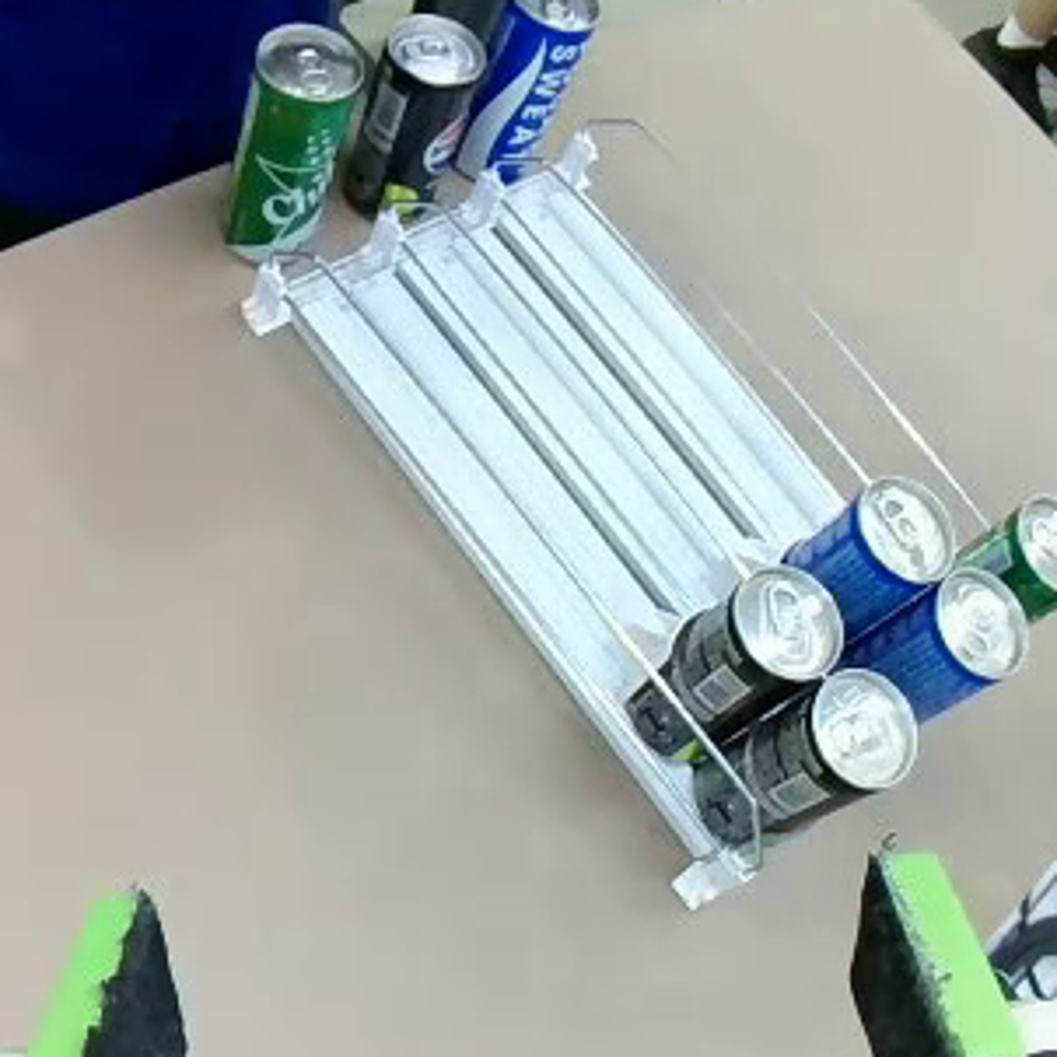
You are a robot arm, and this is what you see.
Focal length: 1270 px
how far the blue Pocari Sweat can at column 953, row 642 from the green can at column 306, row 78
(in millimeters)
386
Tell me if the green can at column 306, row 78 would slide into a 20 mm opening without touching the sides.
no
